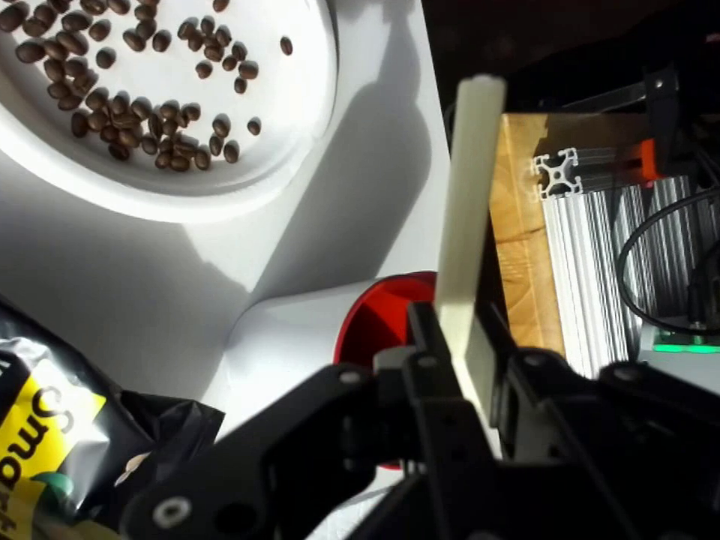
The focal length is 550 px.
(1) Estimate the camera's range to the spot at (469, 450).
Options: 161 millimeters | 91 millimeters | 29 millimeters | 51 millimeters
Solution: 91 millimeters
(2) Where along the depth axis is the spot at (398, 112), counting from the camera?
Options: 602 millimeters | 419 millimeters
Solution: 419 millimeters
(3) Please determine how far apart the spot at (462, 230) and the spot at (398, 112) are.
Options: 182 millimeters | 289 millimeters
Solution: 289 millimeters
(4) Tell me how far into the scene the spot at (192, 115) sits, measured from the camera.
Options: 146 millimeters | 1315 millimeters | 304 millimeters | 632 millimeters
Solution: 304 millimeters
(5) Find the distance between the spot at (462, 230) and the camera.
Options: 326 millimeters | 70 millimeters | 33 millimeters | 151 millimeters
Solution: 151 millimeters
